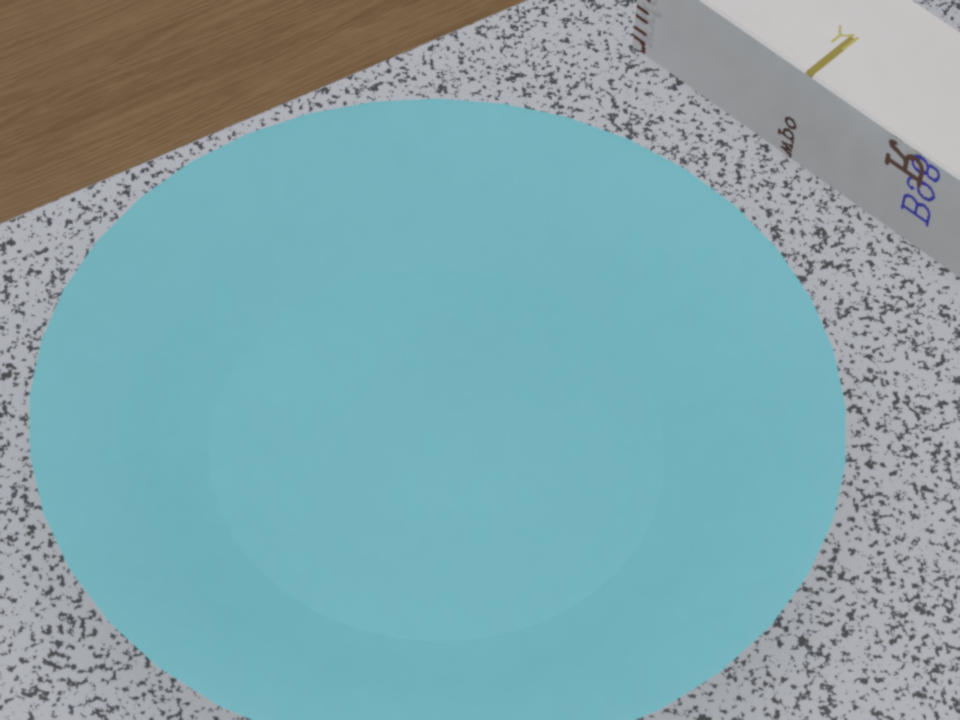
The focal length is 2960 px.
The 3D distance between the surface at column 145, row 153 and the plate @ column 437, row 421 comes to 40 inches.
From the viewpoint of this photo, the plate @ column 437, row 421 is 30 inches away.
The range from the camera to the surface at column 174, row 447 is 29 inches.
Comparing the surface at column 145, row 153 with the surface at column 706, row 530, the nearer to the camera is the surface at column 706, row 530.
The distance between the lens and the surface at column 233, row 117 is 70 inches.
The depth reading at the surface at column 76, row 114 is 70 inches.
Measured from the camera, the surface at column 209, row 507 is 29 inches away.
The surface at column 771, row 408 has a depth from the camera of 29 inches.
